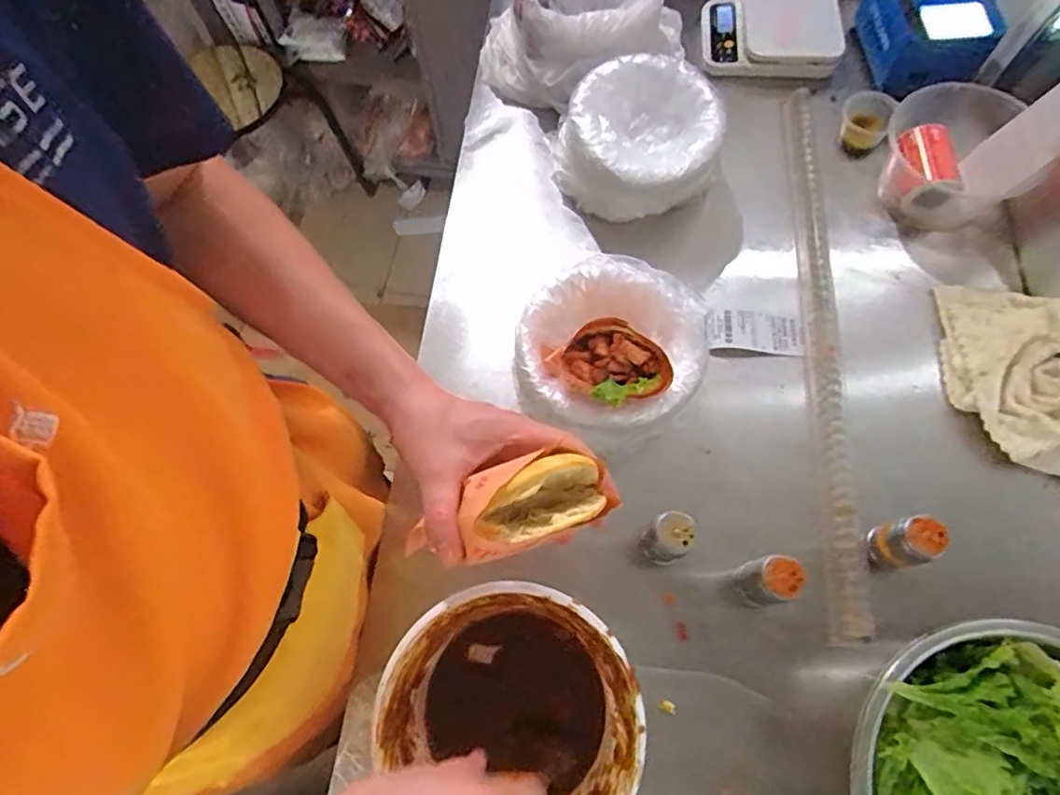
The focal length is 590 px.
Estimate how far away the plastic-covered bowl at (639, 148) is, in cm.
72.9
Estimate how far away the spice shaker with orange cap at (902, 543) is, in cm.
55.6
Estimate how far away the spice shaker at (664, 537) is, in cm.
56.2
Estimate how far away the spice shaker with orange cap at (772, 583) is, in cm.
54.3
